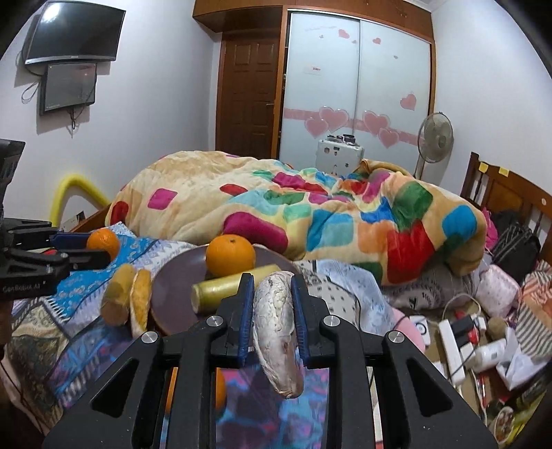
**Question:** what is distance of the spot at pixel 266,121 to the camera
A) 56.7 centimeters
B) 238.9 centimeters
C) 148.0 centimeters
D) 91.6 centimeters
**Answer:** B

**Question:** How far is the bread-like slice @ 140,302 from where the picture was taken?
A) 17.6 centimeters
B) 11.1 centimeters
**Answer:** A

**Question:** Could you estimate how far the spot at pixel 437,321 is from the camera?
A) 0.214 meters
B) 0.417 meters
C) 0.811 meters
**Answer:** B

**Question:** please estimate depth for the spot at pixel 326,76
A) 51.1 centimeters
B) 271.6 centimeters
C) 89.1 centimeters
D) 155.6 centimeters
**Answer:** D

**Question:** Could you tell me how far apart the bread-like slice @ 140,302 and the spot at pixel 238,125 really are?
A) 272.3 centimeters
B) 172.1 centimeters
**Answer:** A

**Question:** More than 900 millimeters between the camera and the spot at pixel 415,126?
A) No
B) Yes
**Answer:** B

